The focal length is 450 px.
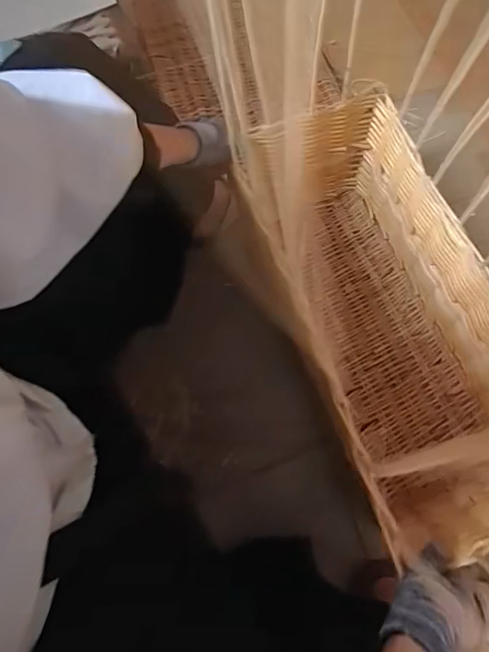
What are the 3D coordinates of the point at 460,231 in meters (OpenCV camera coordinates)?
(0.274, -0.117, 0.515)

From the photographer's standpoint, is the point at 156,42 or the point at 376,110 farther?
the point at 156,42

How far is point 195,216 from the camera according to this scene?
821mm

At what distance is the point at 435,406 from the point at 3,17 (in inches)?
35.68

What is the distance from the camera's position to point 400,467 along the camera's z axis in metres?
0.751

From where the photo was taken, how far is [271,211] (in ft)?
1.913

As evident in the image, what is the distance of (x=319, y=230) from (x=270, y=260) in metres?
0.114

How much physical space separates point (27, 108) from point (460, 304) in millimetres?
553

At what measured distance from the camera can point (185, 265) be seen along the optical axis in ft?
2.798

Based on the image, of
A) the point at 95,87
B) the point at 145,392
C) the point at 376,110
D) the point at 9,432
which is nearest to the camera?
the point at 9,432

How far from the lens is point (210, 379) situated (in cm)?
85.0

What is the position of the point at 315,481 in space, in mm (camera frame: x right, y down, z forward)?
(127, 231, 794)

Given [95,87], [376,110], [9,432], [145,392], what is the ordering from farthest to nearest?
[145,392]
[376,110]
[95,87]
[9,432]

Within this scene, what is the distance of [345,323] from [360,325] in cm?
2.7

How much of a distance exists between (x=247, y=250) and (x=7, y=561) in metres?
0.581

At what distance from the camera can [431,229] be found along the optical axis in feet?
1.931

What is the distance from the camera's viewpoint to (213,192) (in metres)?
0.797

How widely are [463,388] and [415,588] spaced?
1.294 ft

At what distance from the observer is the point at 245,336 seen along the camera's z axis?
860mm

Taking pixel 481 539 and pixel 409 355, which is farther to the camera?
pixel 409 355

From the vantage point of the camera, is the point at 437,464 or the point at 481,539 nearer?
the point at 481,539

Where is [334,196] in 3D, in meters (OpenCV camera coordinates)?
(0.179, -0.258, 0.836)

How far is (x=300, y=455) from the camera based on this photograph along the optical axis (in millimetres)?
799
